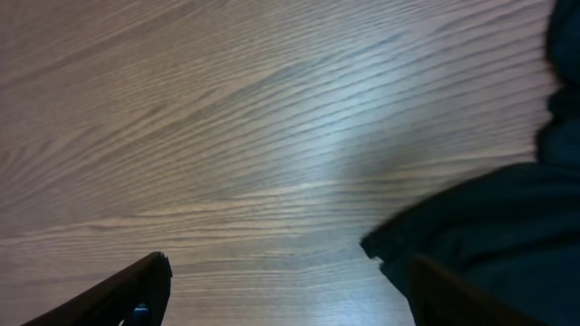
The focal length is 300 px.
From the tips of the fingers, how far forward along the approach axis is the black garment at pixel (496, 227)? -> 13 centimeters.
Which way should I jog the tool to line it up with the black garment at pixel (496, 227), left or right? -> Right.
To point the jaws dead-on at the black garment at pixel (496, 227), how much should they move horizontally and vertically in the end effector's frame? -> 18 centimeters right, 8 centimeters down.
